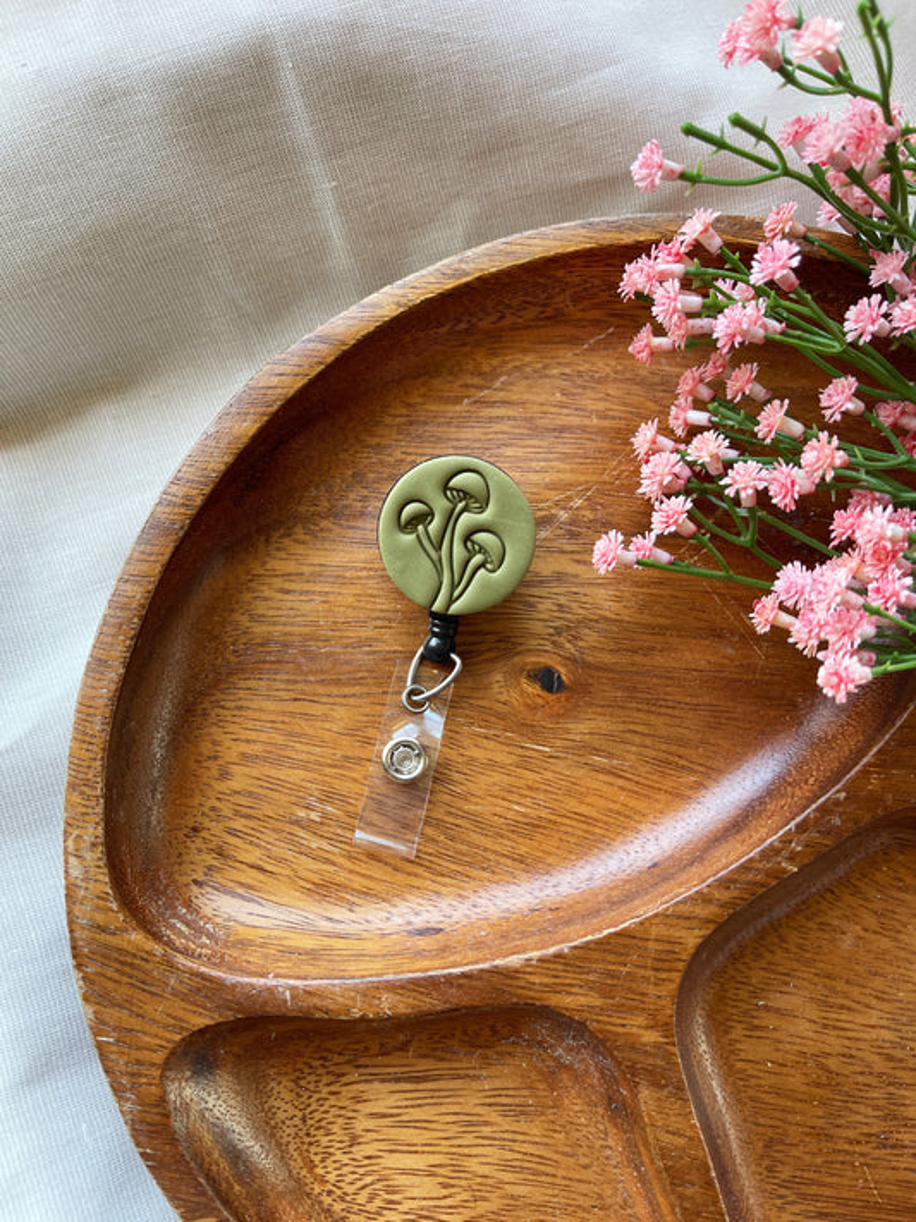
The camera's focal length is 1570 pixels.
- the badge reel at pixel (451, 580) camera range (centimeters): 34.6
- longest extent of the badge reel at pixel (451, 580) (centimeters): 8.9
